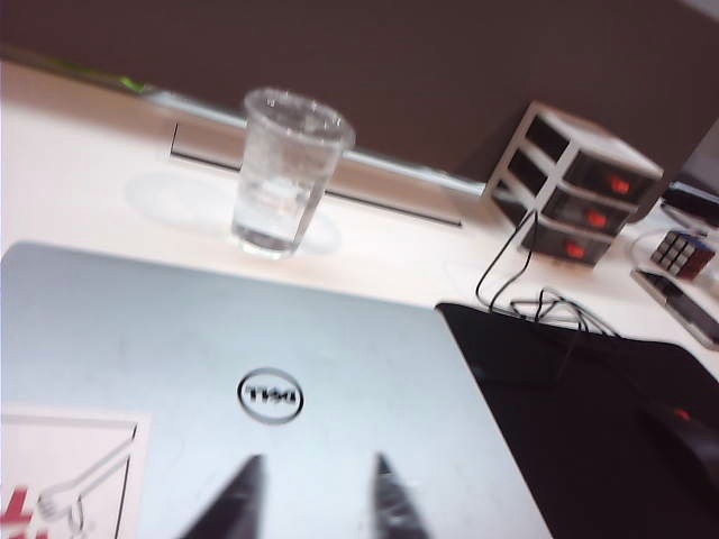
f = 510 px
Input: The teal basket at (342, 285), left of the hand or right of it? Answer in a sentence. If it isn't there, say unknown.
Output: unknown
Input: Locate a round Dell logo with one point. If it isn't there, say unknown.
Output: (270, 394)
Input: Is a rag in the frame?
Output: Nope
